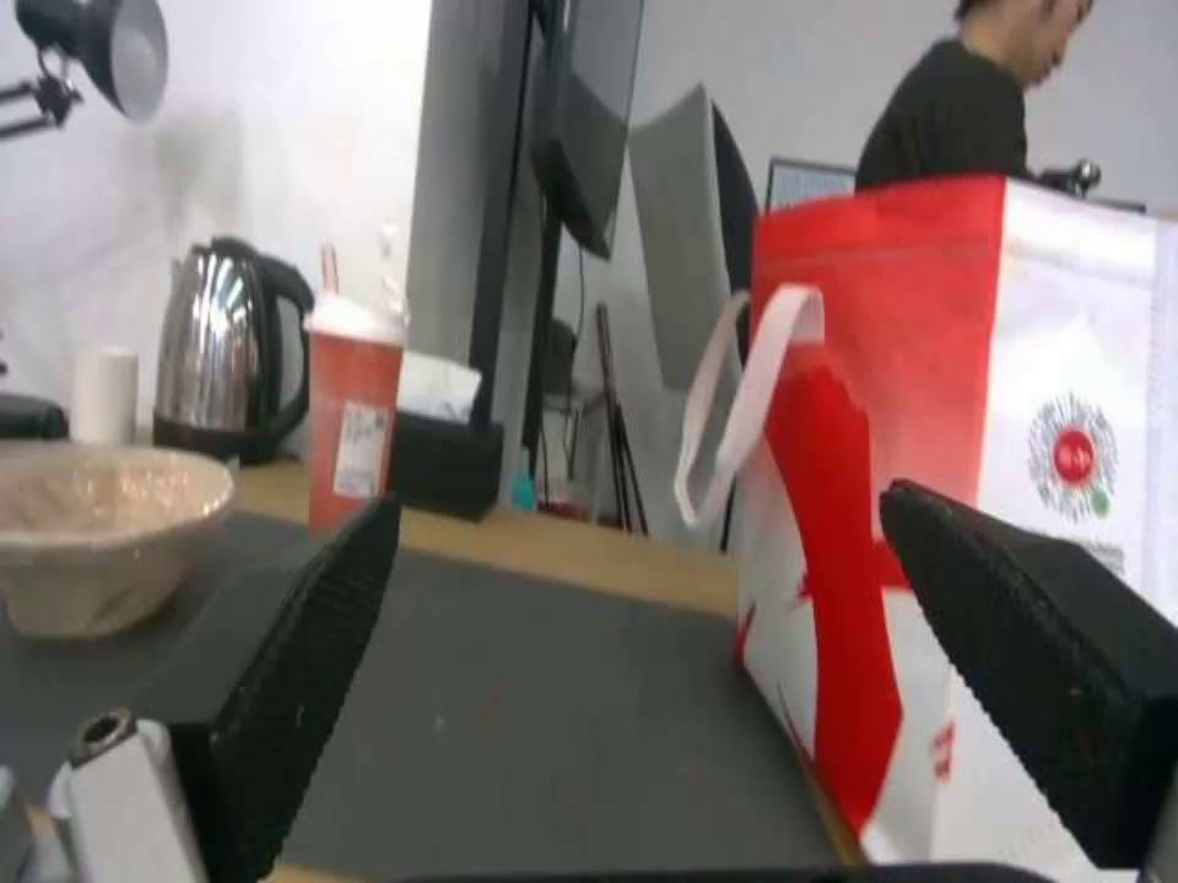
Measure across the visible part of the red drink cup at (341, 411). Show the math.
Physical span ≈ 7.1 cm
Edge pixels: (309, 412), (395, 411)
Span in the image = sqrt((395 - 309)^2 + (412 - 411)^2) = 86 px
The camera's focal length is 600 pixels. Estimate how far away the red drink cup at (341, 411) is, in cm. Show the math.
Distance = focal length * physical span / span in the image = 600 * 7.1 / 86 = 49.5 cm
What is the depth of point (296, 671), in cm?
8.3
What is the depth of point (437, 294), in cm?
100.8
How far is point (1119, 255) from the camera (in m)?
0.295
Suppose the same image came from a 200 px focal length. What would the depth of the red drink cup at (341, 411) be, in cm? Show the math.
Distance = focal length * physical span / span in the image = 200 * 7.1 / 86 = 16.5 cm
